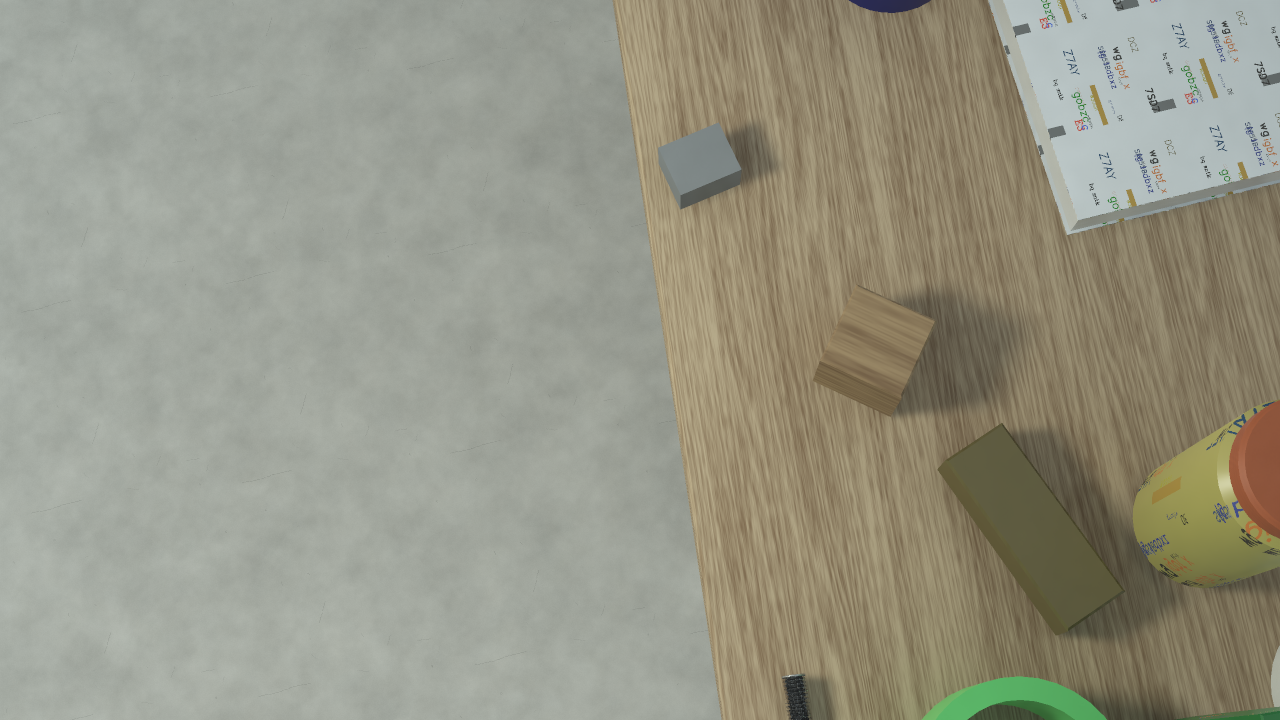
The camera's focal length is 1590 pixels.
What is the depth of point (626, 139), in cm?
179.6
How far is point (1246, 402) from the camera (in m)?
0.802
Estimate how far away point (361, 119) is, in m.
1.807
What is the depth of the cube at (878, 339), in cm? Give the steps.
Real span ≈ 5.3 cm
Opposite edges: (852, 398), (896, 302)
Span in the image = √((896 − 852)² + (398 − 302)²) = 106 px
Distance = focal length × real span / span in the image = 1590 × 5.3 / 106 = 79.5 cm
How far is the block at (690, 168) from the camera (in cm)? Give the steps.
Real span ≈ 3.7 cm
Opposite edges: (666, 179), (732, 151)
Span in the image = √((732 − 666)² + (179 − 151)²) = 72 px
Distance = focal length × real span / span in the image = 1590 × 3.7 / 72 = 81.7 cm
